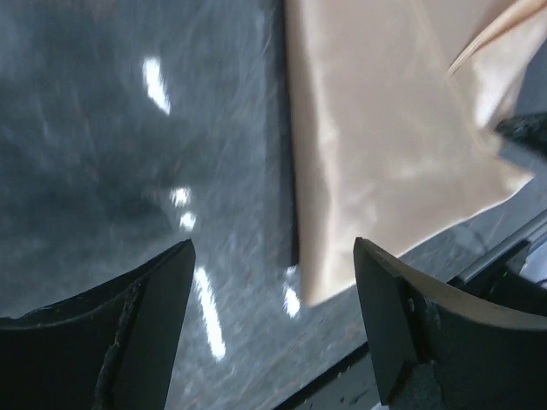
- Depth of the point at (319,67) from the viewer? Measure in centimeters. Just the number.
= 16.8
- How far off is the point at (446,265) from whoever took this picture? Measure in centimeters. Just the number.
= 36.9
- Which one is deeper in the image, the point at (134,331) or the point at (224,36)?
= point at (224,36)
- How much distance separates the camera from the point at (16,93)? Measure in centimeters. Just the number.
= 10.7
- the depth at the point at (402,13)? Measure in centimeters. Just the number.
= 18.5
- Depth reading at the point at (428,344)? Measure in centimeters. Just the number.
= 7.7
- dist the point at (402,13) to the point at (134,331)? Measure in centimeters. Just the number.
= 19.9
